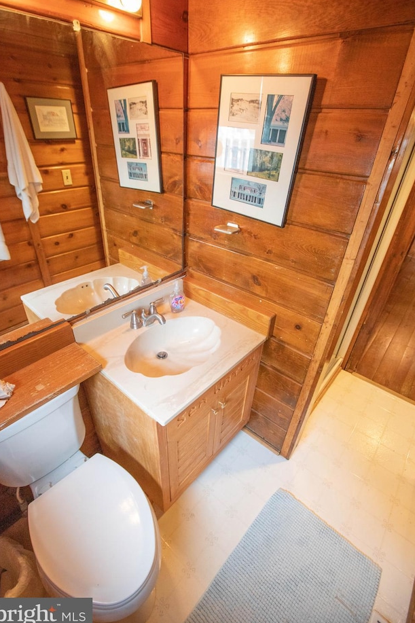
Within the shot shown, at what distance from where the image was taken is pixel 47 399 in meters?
0.92

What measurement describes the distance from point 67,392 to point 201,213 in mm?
965

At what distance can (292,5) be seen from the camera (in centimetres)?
85

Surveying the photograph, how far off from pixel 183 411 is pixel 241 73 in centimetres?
125

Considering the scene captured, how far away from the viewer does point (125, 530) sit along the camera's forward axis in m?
0.95

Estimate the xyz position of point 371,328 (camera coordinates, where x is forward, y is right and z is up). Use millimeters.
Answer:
(2190, 1266, -128)

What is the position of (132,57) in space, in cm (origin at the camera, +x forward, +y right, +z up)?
(107, -29, 99)

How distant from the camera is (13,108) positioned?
0.81 meters

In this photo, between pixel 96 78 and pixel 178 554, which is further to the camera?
pixel 178 554

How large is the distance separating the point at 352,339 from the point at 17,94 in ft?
7.70

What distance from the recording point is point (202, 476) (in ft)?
5.20

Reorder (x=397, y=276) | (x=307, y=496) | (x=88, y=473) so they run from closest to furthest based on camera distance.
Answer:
(x=88, y=473), (x=307, y=496), (x=397, y=276)

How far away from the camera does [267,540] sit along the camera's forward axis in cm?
135

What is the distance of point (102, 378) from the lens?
1.11m

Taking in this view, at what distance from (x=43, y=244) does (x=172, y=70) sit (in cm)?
88

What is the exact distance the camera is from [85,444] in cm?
143

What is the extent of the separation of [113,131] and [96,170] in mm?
203

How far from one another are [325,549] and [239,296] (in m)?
1.24

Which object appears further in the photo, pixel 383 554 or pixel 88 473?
pixel 383 554

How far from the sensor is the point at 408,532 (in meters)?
1.42

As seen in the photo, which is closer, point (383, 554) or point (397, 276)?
point (383, 554)

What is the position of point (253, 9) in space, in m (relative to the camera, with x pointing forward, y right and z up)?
(0.92, 0.15, 1.01)

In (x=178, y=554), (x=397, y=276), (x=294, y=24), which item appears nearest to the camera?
(x=294, y=24)
